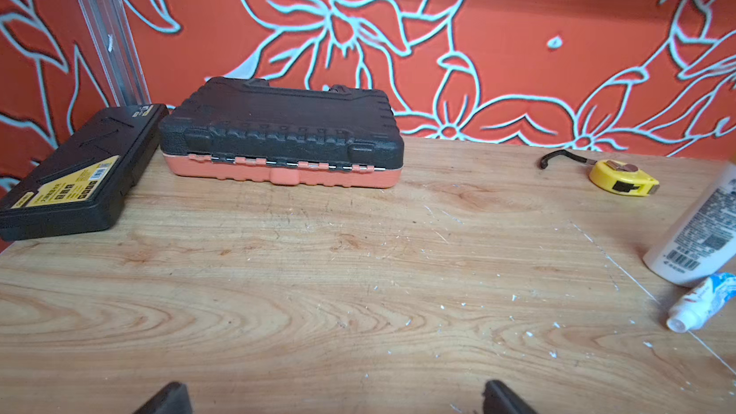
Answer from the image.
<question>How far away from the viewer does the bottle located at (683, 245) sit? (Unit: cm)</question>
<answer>Relative to the camera, the bottle located at (683, 245) sits at a depth of 25.7 cm.</answer>
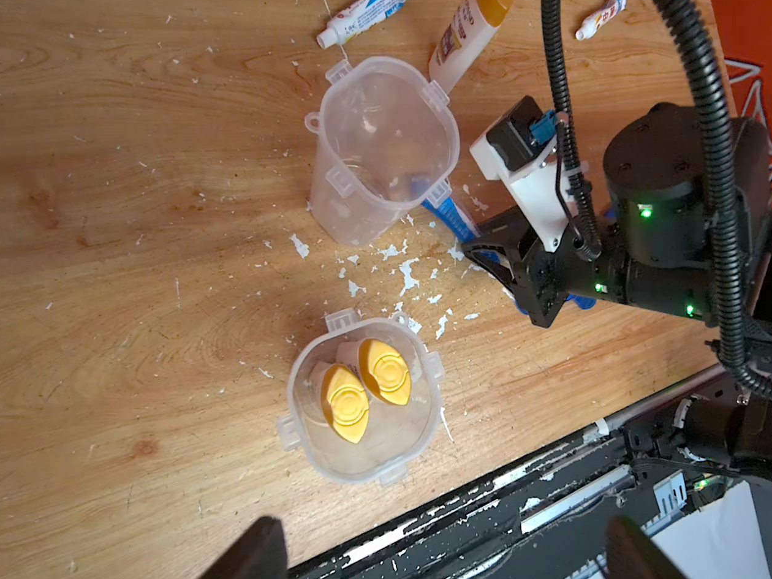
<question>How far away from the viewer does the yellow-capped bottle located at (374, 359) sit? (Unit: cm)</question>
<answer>Relative to the camera, the yellow-capped bottle located at (374, 359) sits at a depth of 23.7 cm.</answer>
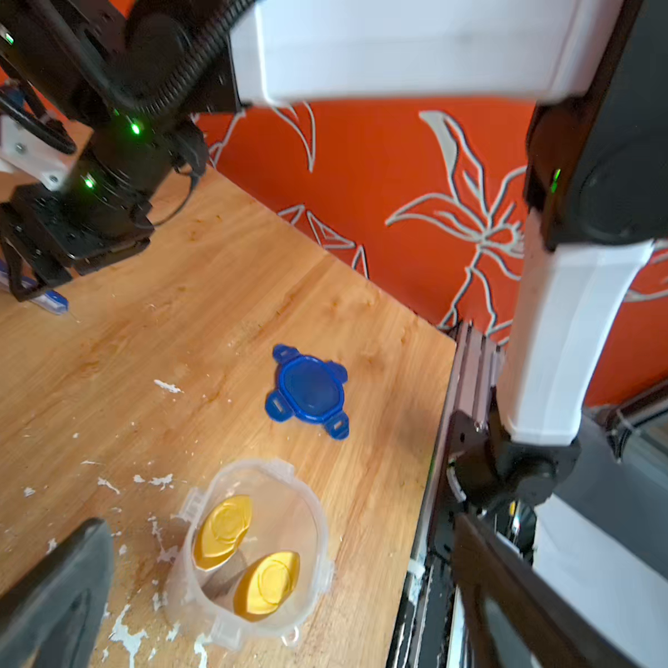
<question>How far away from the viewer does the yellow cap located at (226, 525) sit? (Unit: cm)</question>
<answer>Relative to the camera, the yellow cap located at (226, 525) sits at a depth of 21.4 cm.</answer>
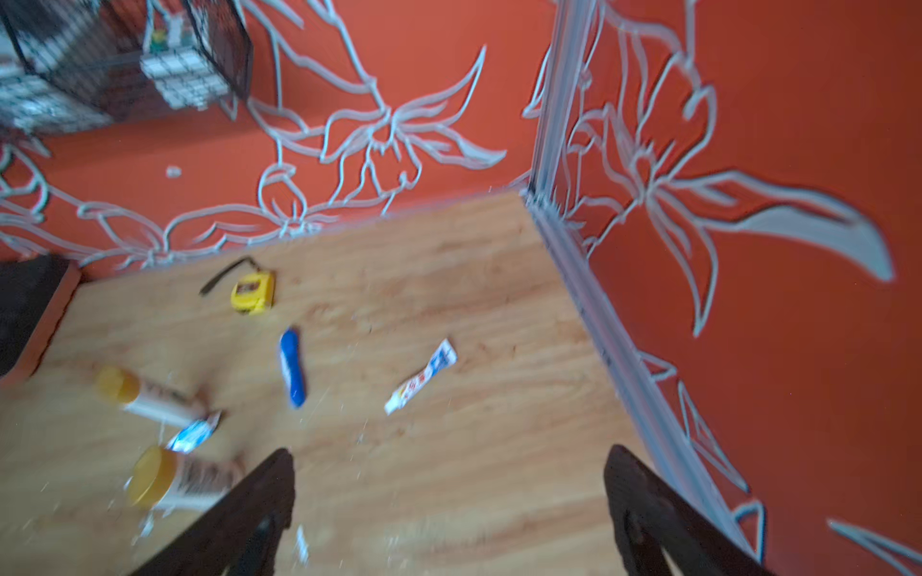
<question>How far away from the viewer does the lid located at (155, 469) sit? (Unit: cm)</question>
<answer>Relative to the camera, the lid located at (155, 469) sits at a depth of 26.8 cm.</answer>
